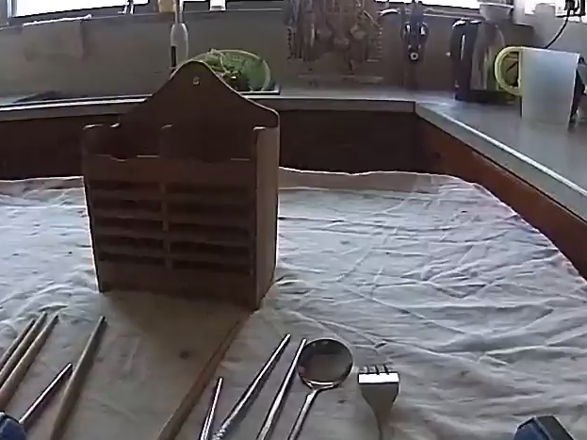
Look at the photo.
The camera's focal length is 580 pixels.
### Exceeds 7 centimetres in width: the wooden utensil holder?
yep

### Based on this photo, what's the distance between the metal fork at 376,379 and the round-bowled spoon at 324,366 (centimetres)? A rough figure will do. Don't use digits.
four centimetres

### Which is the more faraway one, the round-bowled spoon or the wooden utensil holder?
the wooden utensil holder

